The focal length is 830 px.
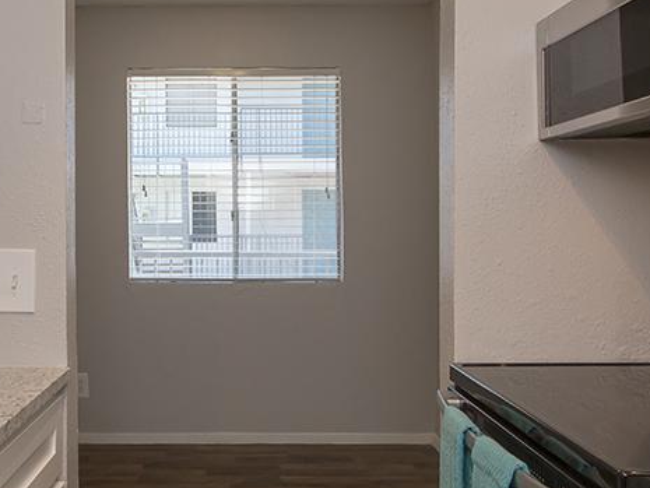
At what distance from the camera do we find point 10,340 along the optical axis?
5.86 ft

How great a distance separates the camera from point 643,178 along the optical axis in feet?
6.44

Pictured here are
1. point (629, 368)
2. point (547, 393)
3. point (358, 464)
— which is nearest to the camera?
point (547, 393)

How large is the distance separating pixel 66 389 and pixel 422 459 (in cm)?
294

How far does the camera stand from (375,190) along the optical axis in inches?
187

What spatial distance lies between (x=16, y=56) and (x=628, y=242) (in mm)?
1432

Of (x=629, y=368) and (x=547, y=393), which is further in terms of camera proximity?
(x=629, y=368)

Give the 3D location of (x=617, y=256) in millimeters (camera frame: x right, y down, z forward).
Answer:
(636, 29, 1957)

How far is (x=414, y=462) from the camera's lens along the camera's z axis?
439 centimetres

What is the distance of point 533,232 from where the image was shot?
6.36ft

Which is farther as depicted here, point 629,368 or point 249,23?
point 249,23

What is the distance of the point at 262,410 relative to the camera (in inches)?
184

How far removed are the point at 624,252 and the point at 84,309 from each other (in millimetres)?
3313

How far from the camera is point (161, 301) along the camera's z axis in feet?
15.1

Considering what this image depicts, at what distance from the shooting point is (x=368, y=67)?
4.72m

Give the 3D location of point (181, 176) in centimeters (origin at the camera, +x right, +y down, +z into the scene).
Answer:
(-83, -38, 466)

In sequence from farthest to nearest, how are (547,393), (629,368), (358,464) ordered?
(358,464) > (629,368) > (547,393)

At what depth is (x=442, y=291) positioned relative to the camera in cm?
203

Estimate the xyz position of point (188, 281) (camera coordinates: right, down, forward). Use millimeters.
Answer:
(-786, 214, 4625)

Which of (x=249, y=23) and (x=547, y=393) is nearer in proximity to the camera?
(x=547, y=393)

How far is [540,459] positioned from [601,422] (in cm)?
11

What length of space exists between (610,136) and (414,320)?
2.97 metres

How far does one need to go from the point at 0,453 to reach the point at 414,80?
150 inches
